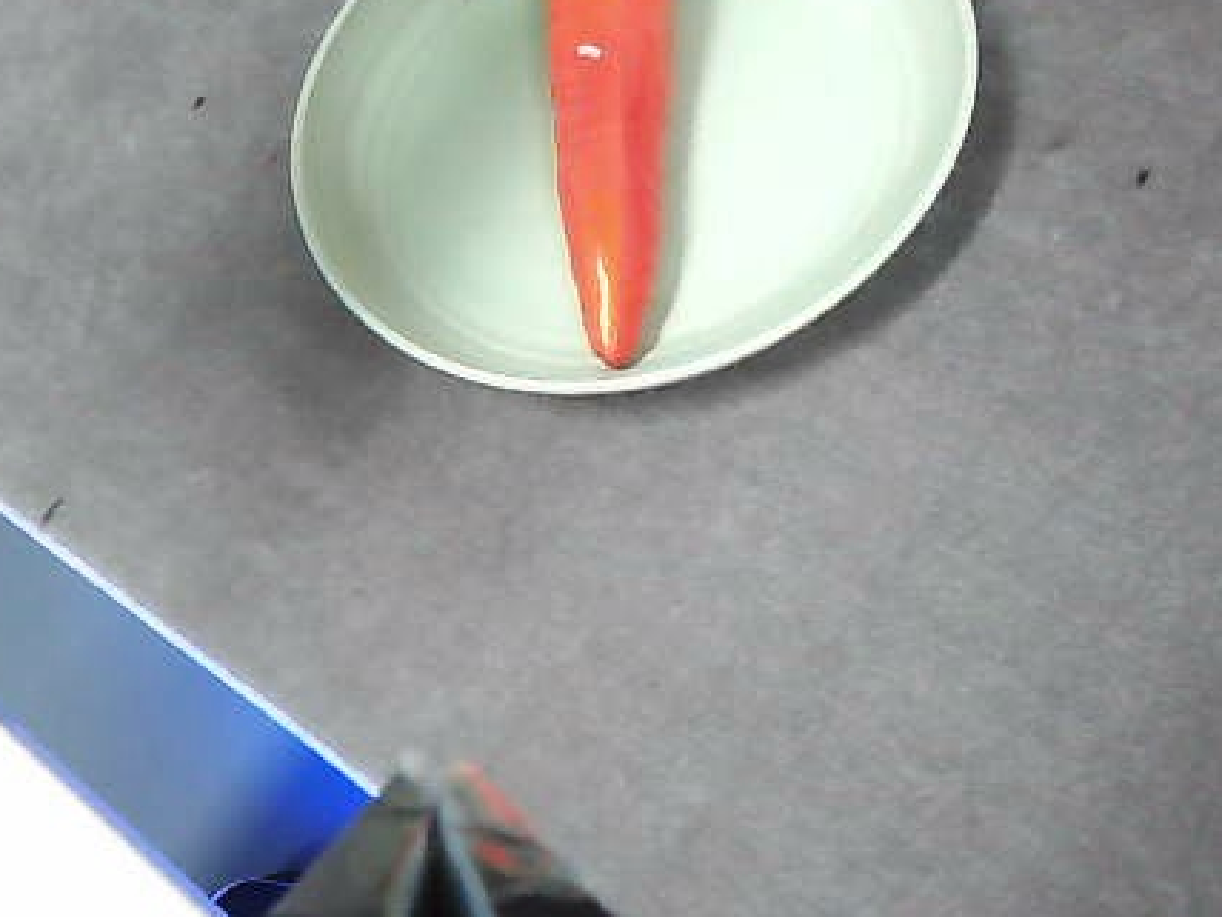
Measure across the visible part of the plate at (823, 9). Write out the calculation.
Actual span ≈ 19.7 cm
Edge pixels: (292, 183), (973, 85)
Span in pixels = sqrt((973 - 292)^2 + (183 - 85)^2) = 688 px
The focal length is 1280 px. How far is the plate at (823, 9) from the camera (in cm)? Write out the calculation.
Depth = focal length * actual span / span in pixels = 1280 * 19.7 / 688 = 36.7 cm
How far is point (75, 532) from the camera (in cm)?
40.1
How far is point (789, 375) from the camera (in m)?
0.356
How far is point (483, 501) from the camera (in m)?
0.369
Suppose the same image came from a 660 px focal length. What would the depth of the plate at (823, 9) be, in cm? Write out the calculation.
Depth = focal length * actual span / span in pixels = 660 * 19.7 / 688 = 18.9 cm
